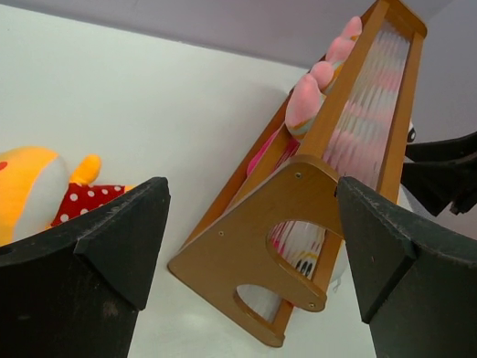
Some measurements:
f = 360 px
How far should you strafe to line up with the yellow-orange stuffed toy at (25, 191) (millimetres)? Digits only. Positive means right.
-234
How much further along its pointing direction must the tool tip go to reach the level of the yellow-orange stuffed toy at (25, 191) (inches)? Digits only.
4.1
